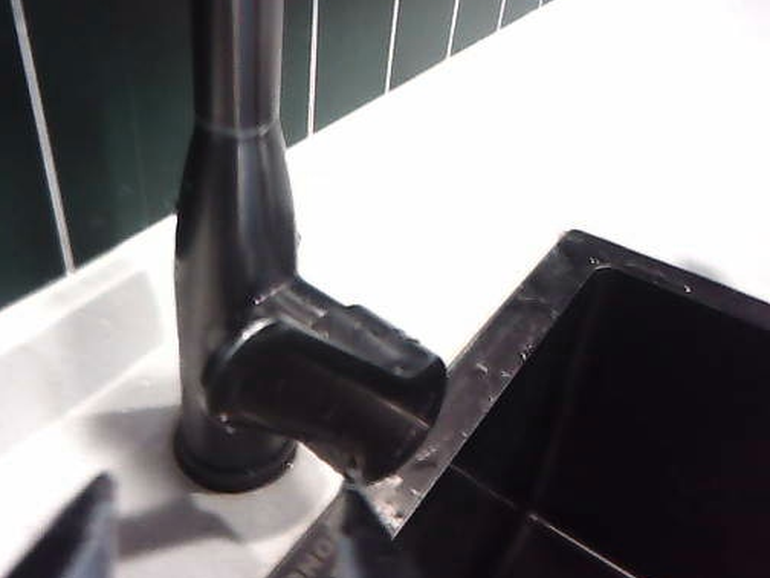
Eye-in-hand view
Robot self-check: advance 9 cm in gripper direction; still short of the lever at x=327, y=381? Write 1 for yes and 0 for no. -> 0
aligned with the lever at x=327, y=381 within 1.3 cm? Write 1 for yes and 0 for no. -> 0
